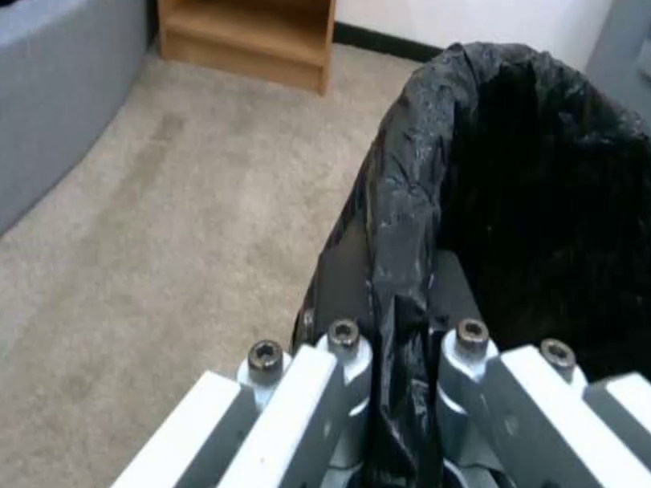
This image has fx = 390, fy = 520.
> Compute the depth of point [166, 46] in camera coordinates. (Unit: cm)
That's 94.2 cm.
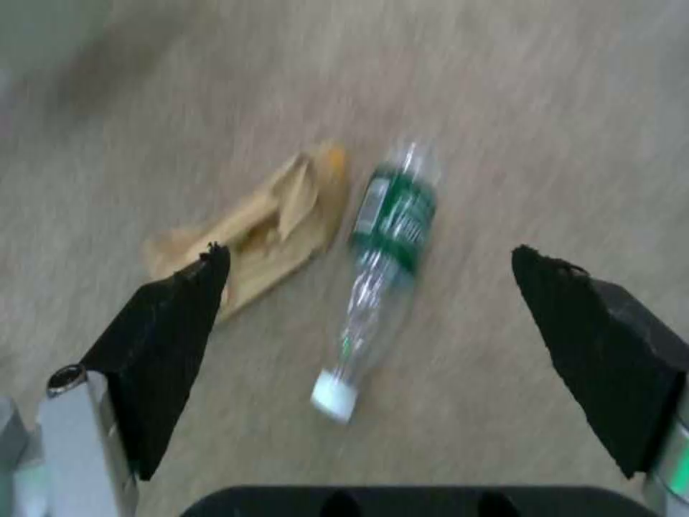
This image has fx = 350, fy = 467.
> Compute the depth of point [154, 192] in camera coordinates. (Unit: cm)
That's 34.6 cm.
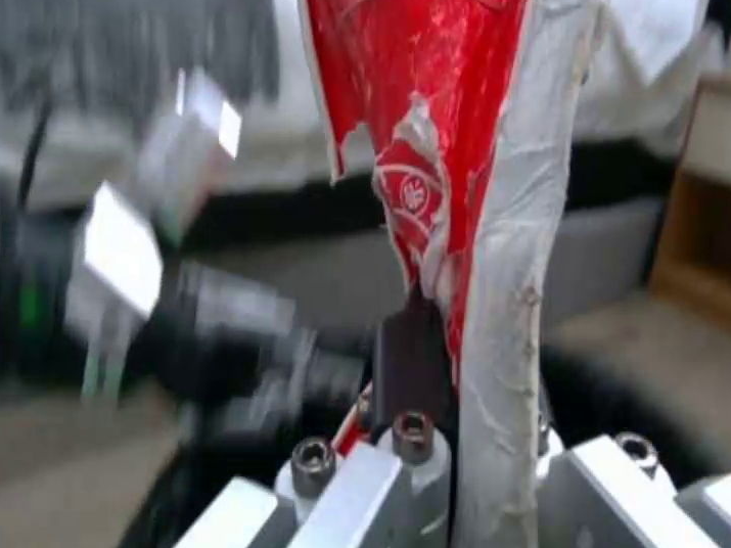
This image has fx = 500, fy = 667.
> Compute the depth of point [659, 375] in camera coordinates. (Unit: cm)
That's 99.3 cm.
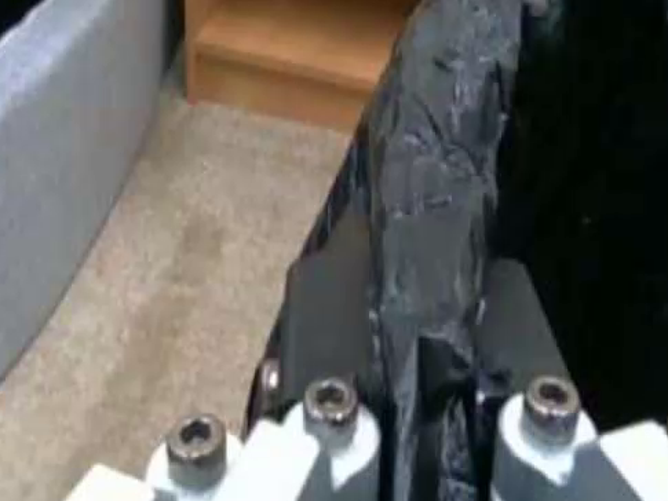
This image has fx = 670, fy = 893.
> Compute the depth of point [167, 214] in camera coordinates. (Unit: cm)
That's 73.2 cm.
